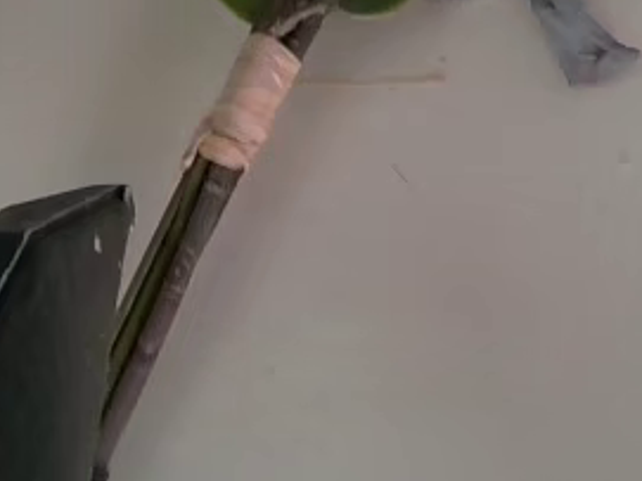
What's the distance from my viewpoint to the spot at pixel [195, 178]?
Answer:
18.6 centimetres
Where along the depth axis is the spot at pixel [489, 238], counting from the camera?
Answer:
19.7 centimetres
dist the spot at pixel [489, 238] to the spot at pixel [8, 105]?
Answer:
10.5 centimetres
